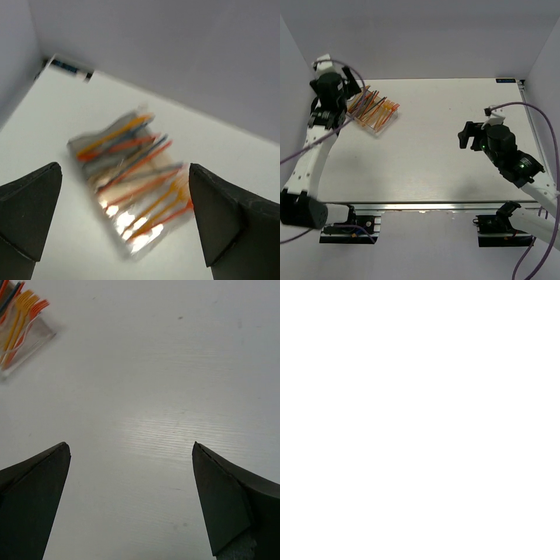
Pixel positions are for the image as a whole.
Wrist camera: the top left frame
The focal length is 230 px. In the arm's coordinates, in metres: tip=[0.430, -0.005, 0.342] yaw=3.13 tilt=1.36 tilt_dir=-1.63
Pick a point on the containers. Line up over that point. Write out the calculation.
Containers: at (138, 244)
Spot straight below the gripper: (92, 228)
Offset right in the picture ≈ 0.089 m
Offset up in the picture ≈ -0.027 m
Picture right, in the arm's axes = (cos(yaw), sin(yaw)) = (cos(3.13), sin(3.13)) = (-1.000, 0.012)
Picture up, in the arm's axes = (-sin(yaw), cos(yaw)) = (-0.012, -1.000)
Move = offset right * picture right + offset up * picture up = 0.089 * (-1.000, 0.012) + (-0.027) * (-0.012, -1.000) = (-0.089, 0.028) m
Goal = tip + move = (0.430, -0.005) + (-0.089, 0.028) = (0.341, 0.023) m
Distance to move = sqrt((-0.089)^2 + 0.028^2) = 0.093 m
Lined up before moving (within 0.02 m)? 0.093 >= 0.02, so no
